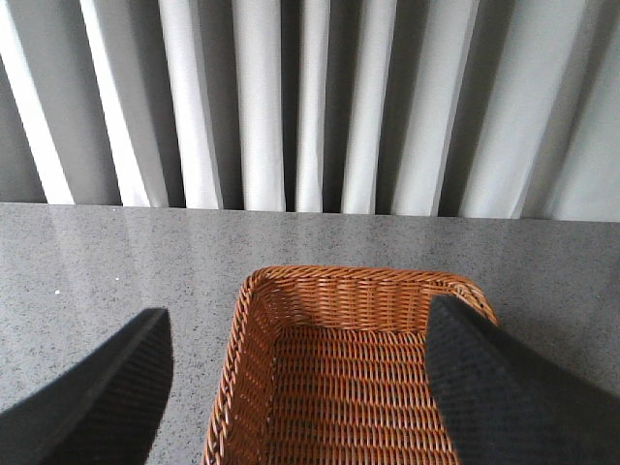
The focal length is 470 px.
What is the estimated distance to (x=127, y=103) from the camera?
2.068ft

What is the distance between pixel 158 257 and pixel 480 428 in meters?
0.584

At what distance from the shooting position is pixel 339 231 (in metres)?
0.684

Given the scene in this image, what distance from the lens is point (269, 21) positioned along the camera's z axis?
0.579m

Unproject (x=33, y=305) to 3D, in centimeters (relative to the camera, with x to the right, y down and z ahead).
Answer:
(-31.4, 10.7, 54.3)

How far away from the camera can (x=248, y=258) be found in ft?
2.055

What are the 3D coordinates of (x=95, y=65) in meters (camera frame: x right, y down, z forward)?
(-0.273, -0.185, 0.608)

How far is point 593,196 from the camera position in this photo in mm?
687

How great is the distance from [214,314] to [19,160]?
436 mm

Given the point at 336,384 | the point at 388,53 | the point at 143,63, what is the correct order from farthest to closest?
the point at 143,63 > the point at 388,53 > the point at 336,384

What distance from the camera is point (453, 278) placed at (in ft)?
1.629

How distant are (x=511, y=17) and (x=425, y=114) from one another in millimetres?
147

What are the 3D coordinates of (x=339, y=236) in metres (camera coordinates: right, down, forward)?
(0.041, 0.036, 0.673)

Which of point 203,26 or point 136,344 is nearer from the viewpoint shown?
point 136,344

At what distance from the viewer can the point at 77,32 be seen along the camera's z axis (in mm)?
630

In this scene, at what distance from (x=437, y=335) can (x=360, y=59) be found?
1.756ft

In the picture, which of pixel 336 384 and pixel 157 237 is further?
pixel 157 237

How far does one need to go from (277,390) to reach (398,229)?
12.88 inches

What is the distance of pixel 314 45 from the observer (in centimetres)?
58.8

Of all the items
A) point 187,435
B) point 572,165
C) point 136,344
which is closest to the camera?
point 136,344

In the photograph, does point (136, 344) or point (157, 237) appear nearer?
point (136, 344)

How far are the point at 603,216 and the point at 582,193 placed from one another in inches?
2.18

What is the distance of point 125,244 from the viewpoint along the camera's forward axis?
0.643 m
